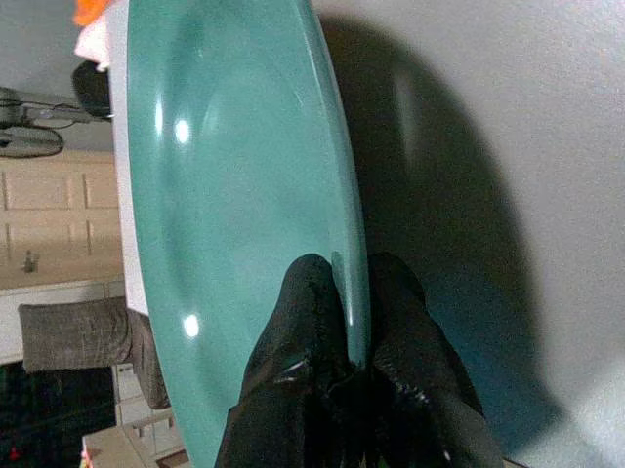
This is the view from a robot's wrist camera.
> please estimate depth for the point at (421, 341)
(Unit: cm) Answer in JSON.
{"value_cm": 6.4}
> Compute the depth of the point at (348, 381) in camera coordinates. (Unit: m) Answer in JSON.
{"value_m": 0.063}
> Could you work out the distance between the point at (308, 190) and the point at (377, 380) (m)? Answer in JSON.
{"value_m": 0.063}
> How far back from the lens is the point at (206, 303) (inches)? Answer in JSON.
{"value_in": 8.1}
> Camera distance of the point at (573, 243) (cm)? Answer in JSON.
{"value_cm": 7.9}
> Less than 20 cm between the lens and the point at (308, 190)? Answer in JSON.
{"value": true}
